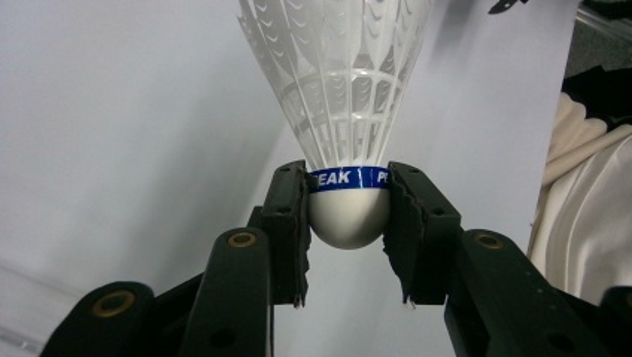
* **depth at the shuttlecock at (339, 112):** 0.085 metres
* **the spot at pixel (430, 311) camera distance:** 0.227 metres
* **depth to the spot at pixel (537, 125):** 0.272 metres
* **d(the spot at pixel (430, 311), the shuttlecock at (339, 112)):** 0.195 metres
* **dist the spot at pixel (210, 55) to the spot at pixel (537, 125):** 0.273 metres
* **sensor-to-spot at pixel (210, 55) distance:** 0.245 metres
